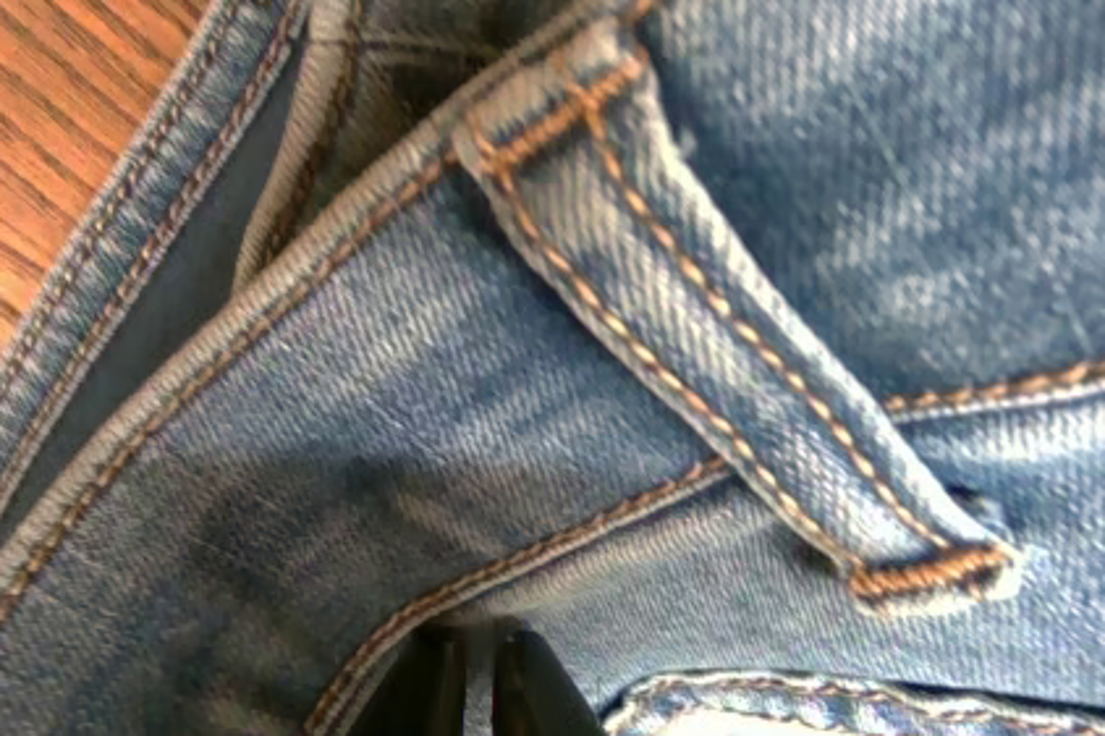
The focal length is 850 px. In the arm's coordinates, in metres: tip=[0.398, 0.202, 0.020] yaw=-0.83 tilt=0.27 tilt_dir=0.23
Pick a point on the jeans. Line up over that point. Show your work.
Jeans: at (682, 294)
Spot straight below the gripper: (469, 635)
Gap right in the image ~ 0.016 m
Gap up in the image ~ 0.043 m
Image right, in the arm's axes = (cos(yaw), sin(yaw)) = (cos(-0.83), sin(-0.83)) = (0.675, -0.738)
Image up, in the arm's axes = (-sin(yaw), cos(yaw)) = (0.738, 0.675)
Move = gap right * image right + gap up * image up = 0.016 * (0.675, -0.738) + 0.043 * (0.738, 0.675) = (0.043, 0.017) m
Goal = tip + move = (0.398, 0.202) + (0.043, 0.017) = (0.441, 0.219) m
Distance to move = sqrt(0.043**2 + 0.017**2) = 0.046 m
Lined up to begin with (within 0.02 m)? 0.046 >= 0.02, so no
